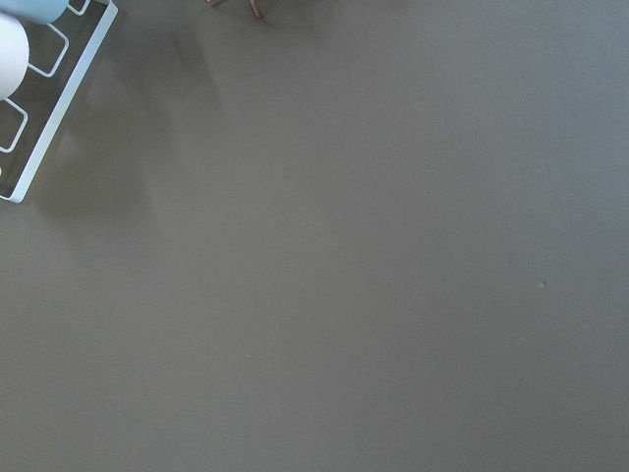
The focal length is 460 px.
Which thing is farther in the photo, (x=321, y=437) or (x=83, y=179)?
(x=83, y=179)

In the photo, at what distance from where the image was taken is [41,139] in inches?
17.51

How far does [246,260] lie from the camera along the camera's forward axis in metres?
0.410

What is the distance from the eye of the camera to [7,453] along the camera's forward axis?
1.318 ft

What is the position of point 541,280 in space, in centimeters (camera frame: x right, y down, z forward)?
(19.0, 3.5, 38.3)

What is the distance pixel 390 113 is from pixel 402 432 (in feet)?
0.909

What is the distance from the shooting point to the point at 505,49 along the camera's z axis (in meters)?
0.420

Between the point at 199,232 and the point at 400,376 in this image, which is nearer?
the point at 400,376

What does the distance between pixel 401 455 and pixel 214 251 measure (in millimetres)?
234

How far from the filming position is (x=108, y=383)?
1.324 feet

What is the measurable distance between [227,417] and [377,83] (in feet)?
1.075

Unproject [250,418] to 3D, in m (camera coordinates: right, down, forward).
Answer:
(-0.055, 0.152, 0.387)

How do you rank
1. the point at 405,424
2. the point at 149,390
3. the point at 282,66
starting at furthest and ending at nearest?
the point at 282,66 > the point at 149,390 > the point at 405,424

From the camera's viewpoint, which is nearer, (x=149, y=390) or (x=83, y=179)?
(x=149, y=390)

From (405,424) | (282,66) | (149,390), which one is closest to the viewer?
(405,424)

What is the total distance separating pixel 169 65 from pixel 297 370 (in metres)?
0.316

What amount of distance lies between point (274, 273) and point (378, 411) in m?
0.145

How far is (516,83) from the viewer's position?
414 mm

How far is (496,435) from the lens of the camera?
367 mm

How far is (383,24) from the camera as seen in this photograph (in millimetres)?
436

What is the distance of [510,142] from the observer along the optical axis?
1.329 feet

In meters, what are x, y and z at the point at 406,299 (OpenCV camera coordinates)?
(0.078, 0.052, 0.391)

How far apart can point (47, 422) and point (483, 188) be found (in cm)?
43.6
